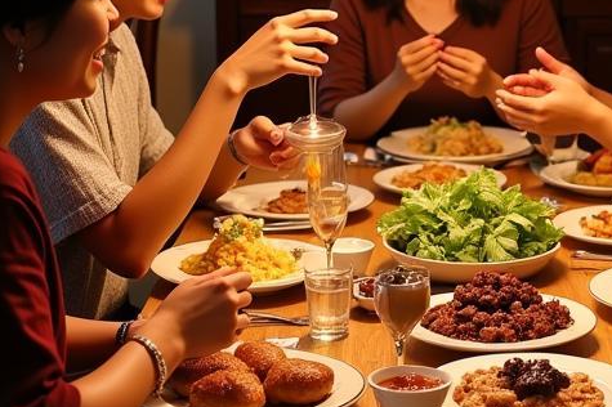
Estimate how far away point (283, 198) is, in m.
2.713
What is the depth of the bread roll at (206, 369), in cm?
175.5
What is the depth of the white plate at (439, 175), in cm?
283.4
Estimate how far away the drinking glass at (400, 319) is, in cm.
185.8
